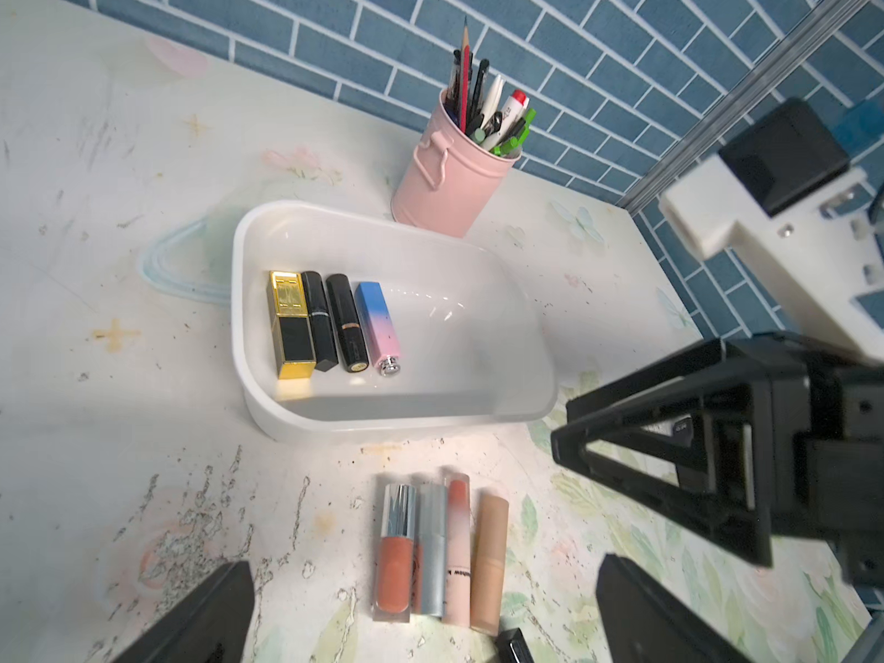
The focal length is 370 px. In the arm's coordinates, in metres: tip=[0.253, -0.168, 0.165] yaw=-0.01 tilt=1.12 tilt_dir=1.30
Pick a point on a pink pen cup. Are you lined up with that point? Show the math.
Pink pen cup: at (450, 177)
Going straight down, the gripper lands at: (291, 594)
Offset right in the picture ≈ 0.070 m
Offset up in the picture ≈ 0.315 m
Picture right, in the arm's axes = (cos(yaw), sin(yaw)) = (cos(-0.01), sin(-0.01)) = (1.000, -0.010)
Picture up, in the arm's axes = (-sin(yaw), cos(yaw)) = (0.010, 1.000)
Move = offset right × picture right + offset up × picture up = 0.070 × (1.000, -0.010) + 0.315 × (0.010, 1.000) = (0.073, 0.314) m
Goal = tip + move = (0.253, -0.168) + (0.073, 0.314) = (0.326, 0.146) m
Distance to move = √(0.073² + 0.314²) = 0.322 m
Lined up (within 0.02 m)? 0.322 ≥ 0.02, so no
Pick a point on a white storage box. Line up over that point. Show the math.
White storage box: at (480, 345)
Going straight down, the gripper lands at: (291, 594)
Offset right in the picture ≈ 0.148 m
Offset up in the picture ≈ 0.204 m
Picture right, in the arm's axes = (cos(yaw), sin(yaw)) = (cos(-0.01), sin(-0.01)) = (1.000, -0.010)
Picture up, in the arm's axes = (-sin(yaw), cos(yaw)) = (0.010, 1.000)
Move = offset right × picture right + offset up × picture up = 0.148 × (1.000, -0.010) + 0.204 × (0.010, 1.000) = (0.150, 0.203) m
Goal = tip + move = (0.253, -0.168) + (0.150, 0.203) = (0.403, 0.035) m
Distance to move = √(0.150² + 0.203²) = 0.252 m
Lined up before moving (within 0.02 m)? 0.252 ≥ 0.02, so no
